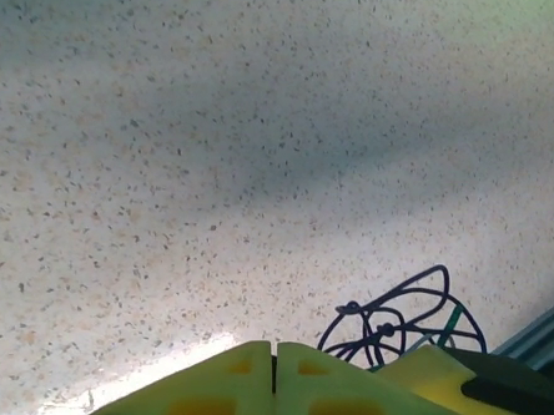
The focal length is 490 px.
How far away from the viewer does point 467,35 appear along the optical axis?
42.6 cm

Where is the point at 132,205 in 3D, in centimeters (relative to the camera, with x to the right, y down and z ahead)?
(-7.6, -0.1, 25.5)

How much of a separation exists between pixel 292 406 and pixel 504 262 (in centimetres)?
45.9

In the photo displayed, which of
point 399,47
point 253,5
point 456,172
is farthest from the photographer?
point 456,172

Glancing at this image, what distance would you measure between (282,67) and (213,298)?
0.492 ft

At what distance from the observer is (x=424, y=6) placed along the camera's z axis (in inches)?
15.35

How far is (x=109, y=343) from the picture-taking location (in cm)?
25.0

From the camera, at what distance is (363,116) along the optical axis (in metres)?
0.353

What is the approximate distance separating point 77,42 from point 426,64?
0.273 m

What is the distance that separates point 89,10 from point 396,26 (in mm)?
233

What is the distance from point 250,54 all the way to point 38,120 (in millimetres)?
129

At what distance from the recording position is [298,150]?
12.54 inches

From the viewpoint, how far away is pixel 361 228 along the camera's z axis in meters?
0.355

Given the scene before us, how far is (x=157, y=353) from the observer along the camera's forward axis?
0.266 meters

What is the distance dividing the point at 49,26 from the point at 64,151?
6.0 centimetres

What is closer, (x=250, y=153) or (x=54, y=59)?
(x=54, y=59)

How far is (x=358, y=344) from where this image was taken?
1.162ft

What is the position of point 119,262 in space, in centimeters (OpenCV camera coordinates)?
(-8.2, 2.8, 25.1)

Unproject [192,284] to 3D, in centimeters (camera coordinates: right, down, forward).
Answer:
(-4.8, 4.4, 27.7)

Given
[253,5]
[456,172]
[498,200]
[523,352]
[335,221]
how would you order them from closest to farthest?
[253,5] → [335,221] → [456,172] → [498,200] → [523,352]

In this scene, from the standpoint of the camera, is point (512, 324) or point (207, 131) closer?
point (207, 131)

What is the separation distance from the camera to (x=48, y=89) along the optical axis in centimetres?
22.7
